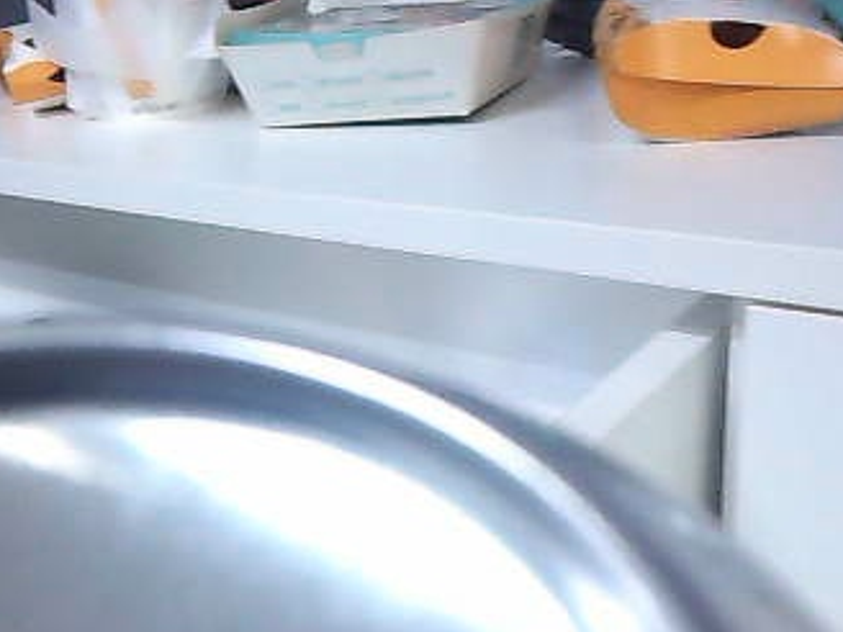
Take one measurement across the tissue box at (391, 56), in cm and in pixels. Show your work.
Actual size: about 14.7 cm
Edge pixels: (228, 64), (538, 50)
Size in pixels = sqrt((538 - 228)^2 + (64 - 50)^2) = 310 px
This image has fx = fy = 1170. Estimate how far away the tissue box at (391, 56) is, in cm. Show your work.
Distance = focal length * actual size / size in pixels = 1170 * 14.7 / 310 = 55.5 cm
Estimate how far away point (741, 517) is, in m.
0.388
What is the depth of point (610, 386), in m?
0.379
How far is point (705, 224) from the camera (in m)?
0.364
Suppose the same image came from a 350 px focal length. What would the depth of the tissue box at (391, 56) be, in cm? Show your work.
Distance = focal length * actual size / size in pixels = 350 * 14.7 / 310 = 16.6 cm
